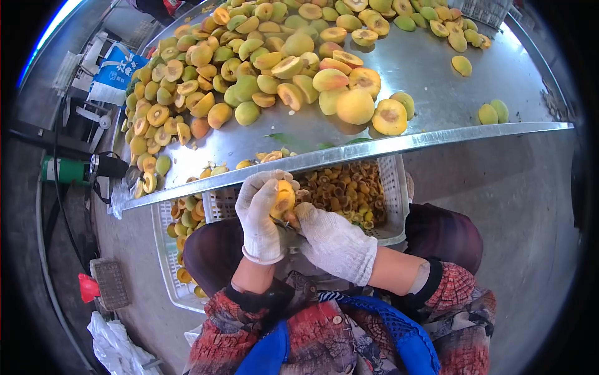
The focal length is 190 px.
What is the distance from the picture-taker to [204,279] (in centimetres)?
32.3

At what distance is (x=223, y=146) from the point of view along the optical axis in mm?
417

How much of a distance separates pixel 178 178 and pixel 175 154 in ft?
0.257

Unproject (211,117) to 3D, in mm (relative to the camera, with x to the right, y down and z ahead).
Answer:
(-197, -162, 401)

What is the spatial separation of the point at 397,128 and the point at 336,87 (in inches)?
5.01

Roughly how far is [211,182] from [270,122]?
0.175 m

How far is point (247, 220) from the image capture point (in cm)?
23.0

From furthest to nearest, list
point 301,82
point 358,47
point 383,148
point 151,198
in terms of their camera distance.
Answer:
point 151,198
point 358,47
point 301,82
point 383,148

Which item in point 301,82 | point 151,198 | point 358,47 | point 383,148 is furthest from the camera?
point 151,198

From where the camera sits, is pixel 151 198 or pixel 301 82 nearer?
pixel 301 82

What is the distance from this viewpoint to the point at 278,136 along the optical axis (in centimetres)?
38.0

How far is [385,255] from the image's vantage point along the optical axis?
8.31 inches

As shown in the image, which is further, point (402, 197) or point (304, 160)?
point (402, 197)

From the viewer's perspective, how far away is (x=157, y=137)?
455mm

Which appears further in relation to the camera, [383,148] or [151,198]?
[151,198]

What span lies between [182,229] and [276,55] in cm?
70.7

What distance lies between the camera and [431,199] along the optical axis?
620 millimetres

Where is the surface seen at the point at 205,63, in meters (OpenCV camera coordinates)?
(-0.224, -0.305, 0.366)

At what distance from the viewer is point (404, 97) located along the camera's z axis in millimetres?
292

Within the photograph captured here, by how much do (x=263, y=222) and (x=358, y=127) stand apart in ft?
0.814

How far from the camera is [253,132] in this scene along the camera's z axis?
1.299ft

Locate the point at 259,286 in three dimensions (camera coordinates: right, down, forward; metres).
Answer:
(-0.053, 0.149, 0.252)

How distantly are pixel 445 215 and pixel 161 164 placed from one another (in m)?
0.715
